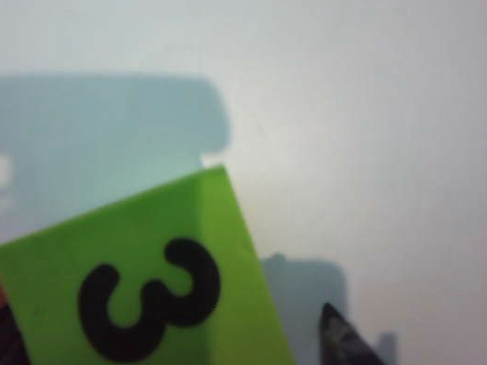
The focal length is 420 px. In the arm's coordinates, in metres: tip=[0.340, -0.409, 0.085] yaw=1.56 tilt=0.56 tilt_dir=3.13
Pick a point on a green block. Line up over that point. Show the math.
Green block: pixel (92, 306)
Spot straight below the gripper: (179, 318)
Gap right in the image ≈ -0.016 m
Gap up in the image ≈ 0.007 m
Image right, in the arm's axes = (cos(yaw), sin(yaw)) = (cos(1.56), sin(1.56)) = (0.011, 1.000)
Image up, in the arm's axes = (-sin(yaw), cos(yaw)) = (-1.000, 0.011)
Move = gap right × image right + gap up × image up = -0.016 × (0.011, 1.000) + 0.007 × (-1.000, 0.011) = (-0.007, -0.016) m
Goal = tip + move = (0.340, -0.409) + (-0.007, -0.016) = (0.333, -0.425) m
Distance to move = √((-0.007)² + (-0.016)²) = 0.017 m
Lined up already (within 0.02 m)? 0.017 < 0.02, so yes
